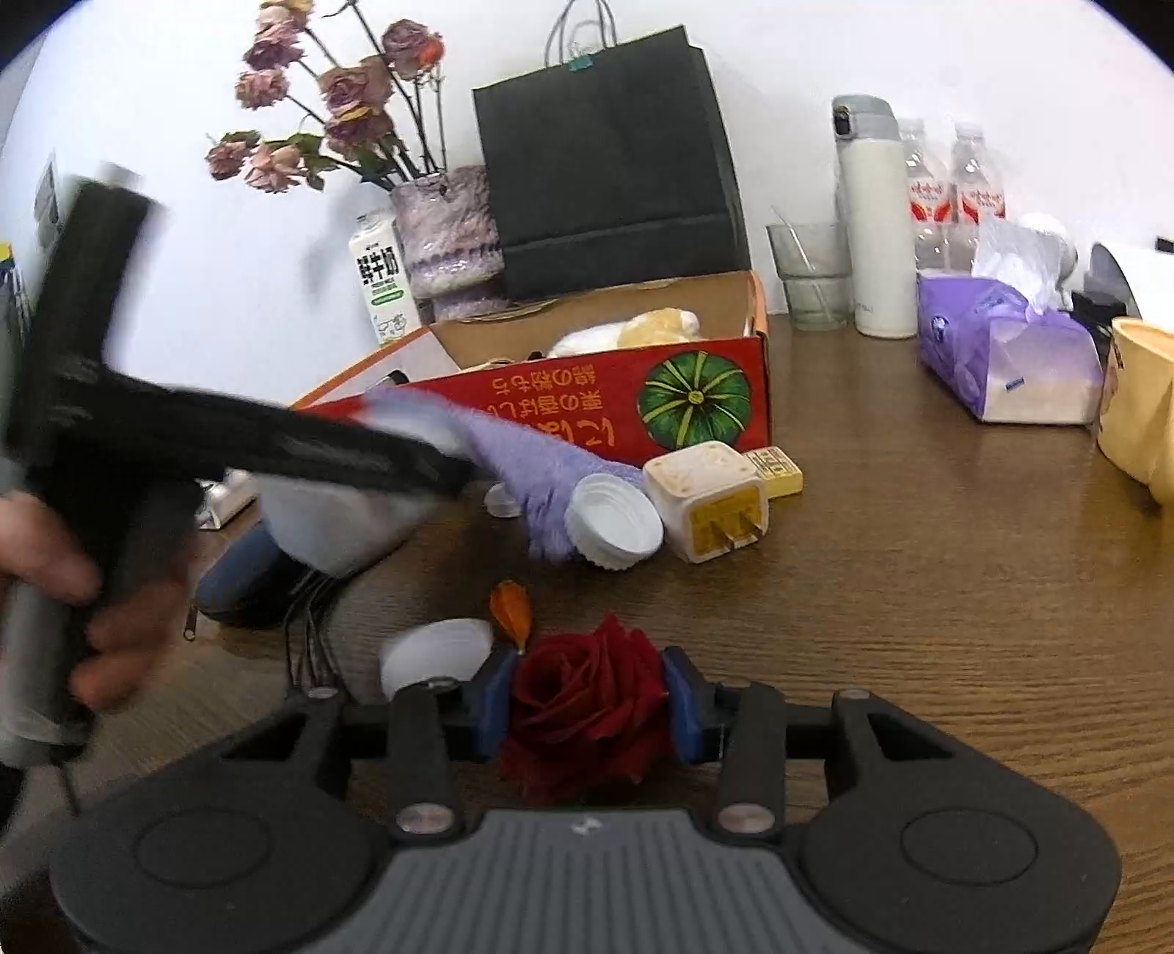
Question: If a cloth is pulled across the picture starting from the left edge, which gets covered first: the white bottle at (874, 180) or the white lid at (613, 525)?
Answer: the white lid

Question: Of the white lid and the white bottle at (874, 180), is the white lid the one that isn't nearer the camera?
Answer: no

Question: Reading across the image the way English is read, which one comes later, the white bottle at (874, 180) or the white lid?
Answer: the white bottle

